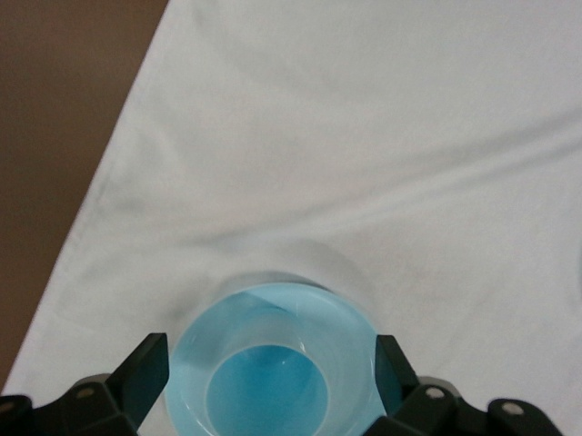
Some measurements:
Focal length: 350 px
### Checking: how far is the cup located at (272, 361) from my camera right now? Round it.
29 centimeters

### What distance separates the point at (254, 262) from the camera? Round it.
28 centimeters

### I need to know: is the point at (479, 112) over 60 centimeters from the camera?
nope

### What is the depth value of the point at (245, 150)? Round it.
27 centimeters

### In the actual world, the point at (245, 150) is how far from the cup located at (272, 361)? Round it.
17 centimeters

